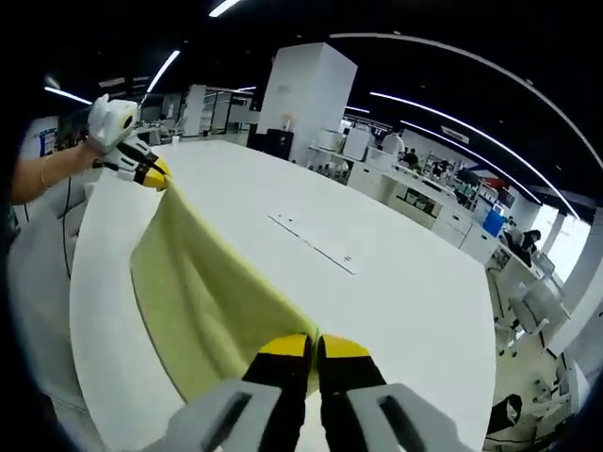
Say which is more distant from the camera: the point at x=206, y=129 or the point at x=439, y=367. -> the point at x=206, y=129
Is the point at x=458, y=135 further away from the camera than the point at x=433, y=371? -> yes
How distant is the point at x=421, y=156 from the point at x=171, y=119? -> 7.74 metres
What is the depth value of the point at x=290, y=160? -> 2.63 metres
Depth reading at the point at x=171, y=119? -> 4.07 metres
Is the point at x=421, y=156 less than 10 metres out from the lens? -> yes
